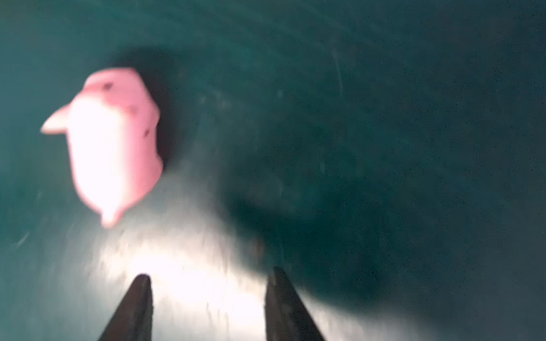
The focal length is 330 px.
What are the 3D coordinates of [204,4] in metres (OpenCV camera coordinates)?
(-0.025, -0.057, 0.111)

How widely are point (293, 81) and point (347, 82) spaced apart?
0.056 ft

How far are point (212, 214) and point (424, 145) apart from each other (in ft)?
0.240

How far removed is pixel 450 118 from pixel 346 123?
2.9 cm

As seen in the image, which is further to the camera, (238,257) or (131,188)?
(238,257)

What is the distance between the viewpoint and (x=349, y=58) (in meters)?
0.111

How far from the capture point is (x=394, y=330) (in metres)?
0.127

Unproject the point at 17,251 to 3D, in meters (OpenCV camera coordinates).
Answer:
(-0.117, 0.036, 0.140)

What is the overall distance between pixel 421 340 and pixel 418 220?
0.035m

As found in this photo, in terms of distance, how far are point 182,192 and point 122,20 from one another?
0.224 ft

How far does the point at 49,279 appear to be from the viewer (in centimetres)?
14.0

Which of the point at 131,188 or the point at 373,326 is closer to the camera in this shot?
the point at 131,188

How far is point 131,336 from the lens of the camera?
72 mm

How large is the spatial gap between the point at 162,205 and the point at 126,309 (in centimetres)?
5.4

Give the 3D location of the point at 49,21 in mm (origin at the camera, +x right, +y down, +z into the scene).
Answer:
(-95, -59, 118)

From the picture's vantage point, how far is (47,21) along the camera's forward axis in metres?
0.118

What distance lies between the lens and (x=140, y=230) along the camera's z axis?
131mm

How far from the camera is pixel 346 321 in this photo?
5.05 inches

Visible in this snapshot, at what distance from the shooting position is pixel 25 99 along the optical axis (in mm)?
126

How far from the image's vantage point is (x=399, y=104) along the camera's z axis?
0.113 m
